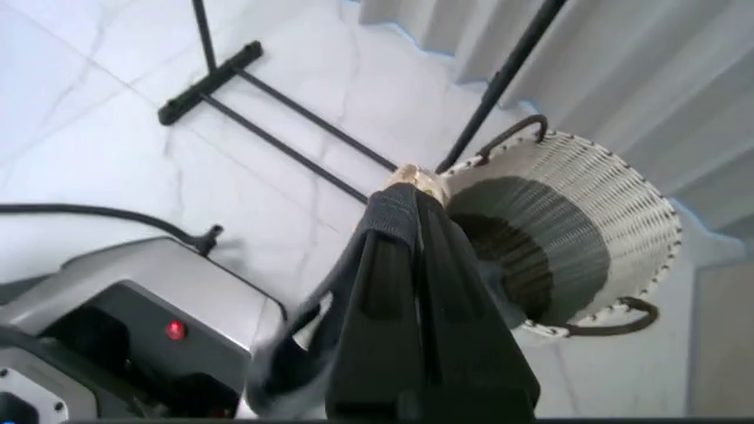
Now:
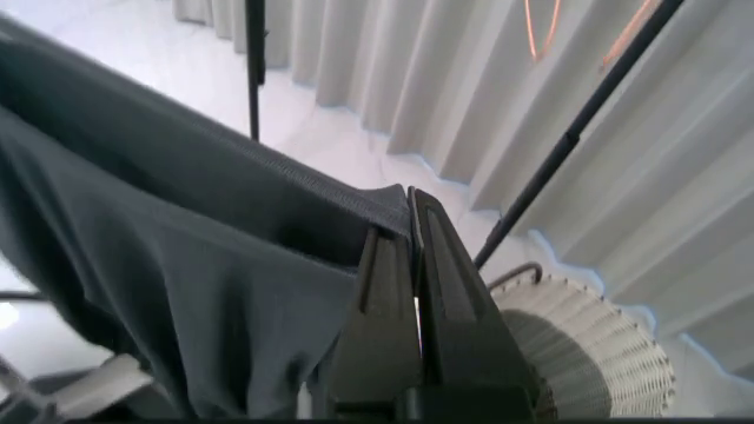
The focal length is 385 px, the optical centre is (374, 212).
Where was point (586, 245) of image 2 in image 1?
[581, 112]
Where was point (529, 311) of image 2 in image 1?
[528, 176]
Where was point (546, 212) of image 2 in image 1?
[539, 79]
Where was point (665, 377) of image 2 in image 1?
[670, 230]
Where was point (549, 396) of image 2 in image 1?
[544, 263]
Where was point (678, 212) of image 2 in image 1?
[686, 64]
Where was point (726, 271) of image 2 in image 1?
[728, 126]
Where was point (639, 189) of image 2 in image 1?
[646, 39]
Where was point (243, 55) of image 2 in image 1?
out of view
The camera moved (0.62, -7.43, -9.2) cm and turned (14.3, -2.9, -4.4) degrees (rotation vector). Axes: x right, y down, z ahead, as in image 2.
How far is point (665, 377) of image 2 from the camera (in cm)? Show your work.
In image 1: (670, 230)
Lens distortion: small
With the camera's turn undone = (670, 230) rotated by (-14.3, 2.9, 4.4) degrees = (713, 359)
Parallax in x = 713 - 665 = 48 px
Pixels from centre = 713 - 374 = 339 px
Depth = (focal length · move right - pixels from centre · move ahead) / parallax = (385 · 0.62 - 339 · (-9.2)) / 48 = (238.7 - (-3118.8)) / 48 = 3357.5 / 48 = 69.9 cm
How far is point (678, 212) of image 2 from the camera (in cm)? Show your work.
In image 1: (686, 64)
Lens distortion: small
With the camera's turn undone = (686, 64) rotated by (-14.3, 2.9, 4.4) degrees = (708, 187)
Parallax in x = 708 - 678 = 30 px
Pixels from centre = 708 - 374 = 334 px
Depth = (focal length · move right - pixels from centre · move ahead) / parallax = (385 · 0.62 - 334 · (-9.2)) / 30 = (238.7 - (-3072.8)) / 30 = 3311.5 / 30 = 110.4 cm
